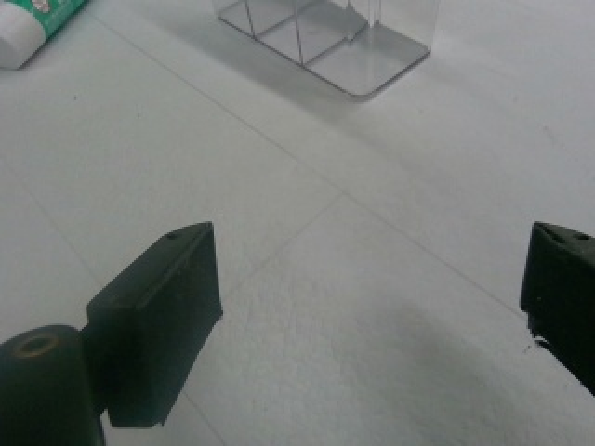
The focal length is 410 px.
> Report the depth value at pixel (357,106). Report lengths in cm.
Roughly 19.7 cm from the viewpoint.
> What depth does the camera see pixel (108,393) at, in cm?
Approximately 6.9 cm.
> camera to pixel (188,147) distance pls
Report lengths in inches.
Pixel (188,147) sits about 7.7 in away.
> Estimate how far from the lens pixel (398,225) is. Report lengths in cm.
Around 15.7 cm.
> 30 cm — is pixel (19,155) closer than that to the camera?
Yes
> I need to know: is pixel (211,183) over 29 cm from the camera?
No
